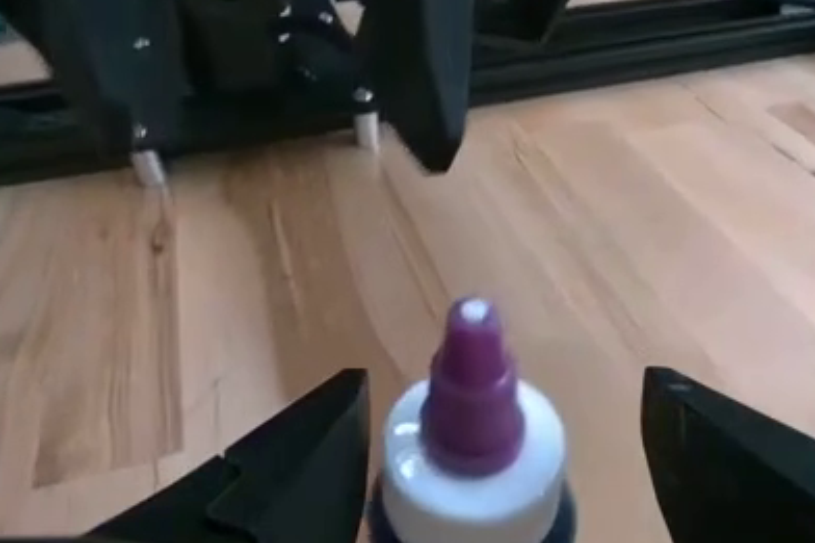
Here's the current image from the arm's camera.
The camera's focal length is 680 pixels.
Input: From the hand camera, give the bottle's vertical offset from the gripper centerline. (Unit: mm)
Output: down by 4
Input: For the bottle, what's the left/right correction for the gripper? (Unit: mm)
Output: left by 8
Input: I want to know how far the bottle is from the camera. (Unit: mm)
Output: 87
